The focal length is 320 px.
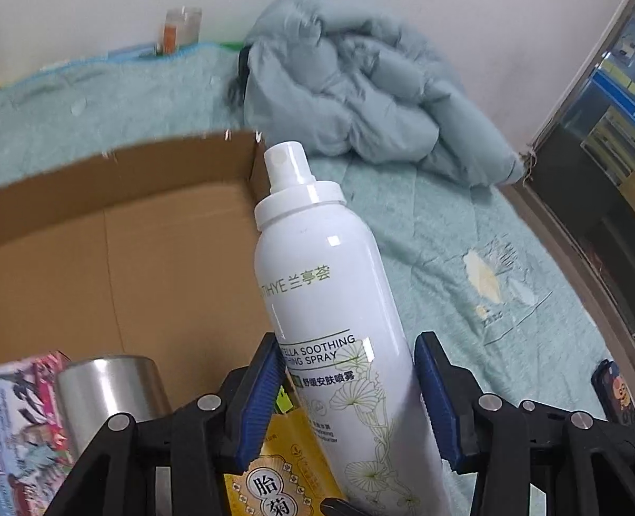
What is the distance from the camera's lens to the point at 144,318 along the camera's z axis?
267 millimetres

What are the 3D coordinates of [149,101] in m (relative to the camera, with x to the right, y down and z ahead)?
(-0.301, -0.268, 0.463)

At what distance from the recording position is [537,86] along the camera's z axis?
133.9cm

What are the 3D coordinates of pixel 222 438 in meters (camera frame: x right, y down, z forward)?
(-0.025, 0.046, 0.071)

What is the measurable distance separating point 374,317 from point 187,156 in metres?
0.27

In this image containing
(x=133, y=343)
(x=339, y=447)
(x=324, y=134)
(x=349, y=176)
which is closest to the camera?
(x=339, y=447)

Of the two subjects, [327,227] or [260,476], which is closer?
[327,227]

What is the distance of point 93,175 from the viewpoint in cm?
24.9

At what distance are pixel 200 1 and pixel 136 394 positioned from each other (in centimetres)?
78.9

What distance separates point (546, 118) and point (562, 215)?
73.9 centimetres

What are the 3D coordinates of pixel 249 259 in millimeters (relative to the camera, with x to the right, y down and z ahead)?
(-69, 2, 324)

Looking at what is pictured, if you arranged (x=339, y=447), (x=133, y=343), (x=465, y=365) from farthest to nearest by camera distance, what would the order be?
(x=465, y=365)
(x=133, y=343)
(x=339, y=447)

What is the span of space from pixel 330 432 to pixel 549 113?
243.7 centimetres

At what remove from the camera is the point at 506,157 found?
41.8 centimetres

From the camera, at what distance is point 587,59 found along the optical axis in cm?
123.4

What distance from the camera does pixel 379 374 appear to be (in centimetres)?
9.7

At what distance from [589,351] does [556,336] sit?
98mm

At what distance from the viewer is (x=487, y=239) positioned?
0.46 meters

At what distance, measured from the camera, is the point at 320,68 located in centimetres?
37.9

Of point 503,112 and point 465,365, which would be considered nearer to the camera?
point 465,365

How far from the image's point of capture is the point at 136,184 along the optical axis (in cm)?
28.4

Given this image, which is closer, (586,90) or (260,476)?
(260,476)

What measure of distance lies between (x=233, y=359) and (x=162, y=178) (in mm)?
189
